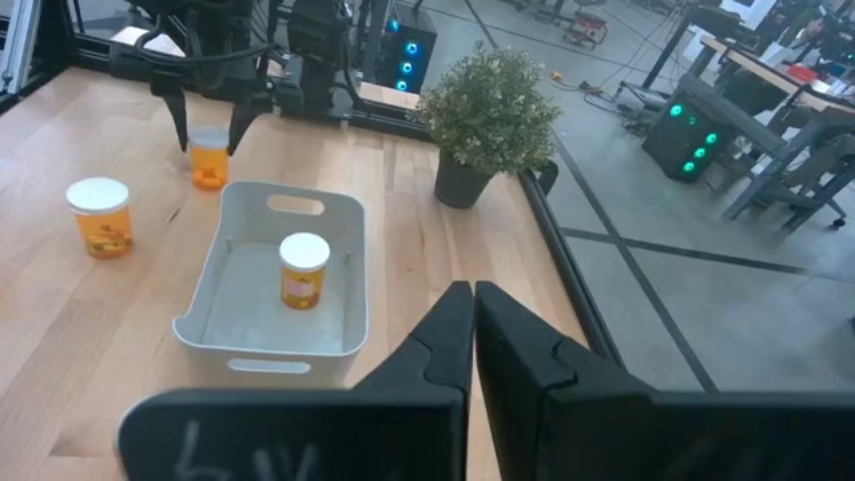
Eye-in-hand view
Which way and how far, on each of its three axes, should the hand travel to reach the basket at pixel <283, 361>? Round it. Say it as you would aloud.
left by eleven centimetres / down by thirteen centimetres / forward by sixteen centimetres
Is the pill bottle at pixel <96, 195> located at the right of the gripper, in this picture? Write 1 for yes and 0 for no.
0
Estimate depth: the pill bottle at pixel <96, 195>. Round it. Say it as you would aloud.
thirty-eight centimetres
